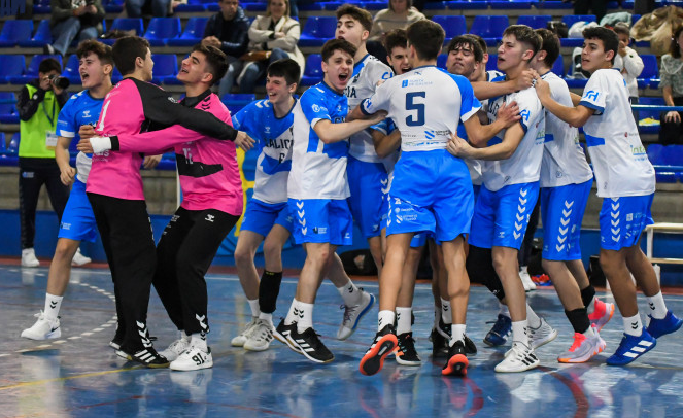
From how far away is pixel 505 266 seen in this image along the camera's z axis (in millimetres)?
6257

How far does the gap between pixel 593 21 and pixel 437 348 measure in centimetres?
833

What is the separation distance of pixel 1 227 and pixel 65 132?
6.92 m

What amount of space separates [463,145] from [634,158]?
1.22 meters

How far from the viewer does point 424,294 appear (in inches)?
391

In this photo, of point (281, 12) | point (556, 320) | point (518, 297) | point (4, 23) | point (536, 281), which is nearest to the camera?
point (518, 297)

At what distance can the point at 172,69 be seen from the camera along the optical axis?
15.3 meters

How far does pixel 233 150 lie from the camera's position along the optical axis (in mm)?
6518

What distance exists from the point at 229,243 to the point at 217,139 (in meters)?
6.08

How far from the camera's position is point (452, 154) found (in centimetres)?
607

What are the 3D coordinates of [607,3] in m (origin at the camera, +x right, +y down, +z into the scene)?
(3.77, -2.92, 14.18)

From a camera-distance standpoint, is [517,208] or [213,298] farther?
[213,298]

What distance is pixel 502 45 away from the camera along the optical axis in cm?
636

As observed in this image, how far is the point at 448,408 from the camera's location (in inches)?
204

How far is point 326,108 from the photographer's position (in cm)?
652

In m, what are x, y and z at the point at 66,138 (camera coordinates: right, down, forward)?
(-2.04, -0.52, 7.43)

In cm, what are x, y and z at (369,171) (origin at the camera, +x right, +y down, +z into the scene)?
(19, -26, 694)

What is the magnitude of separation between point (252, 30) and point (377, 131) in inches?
306

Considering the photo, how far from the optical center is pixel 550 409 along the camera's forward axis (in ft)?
17.1

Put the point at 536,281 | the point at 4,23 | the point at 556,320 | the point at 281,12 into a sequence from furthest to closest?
the point at 4,23, the point at 281,12, the point at 536,281, the point at 556,320

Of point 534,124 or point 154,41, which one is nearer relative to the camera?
point 534,124

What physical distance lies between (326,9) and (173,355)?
10.1 m

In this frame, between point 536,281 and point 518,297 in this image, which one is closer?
point 518,297
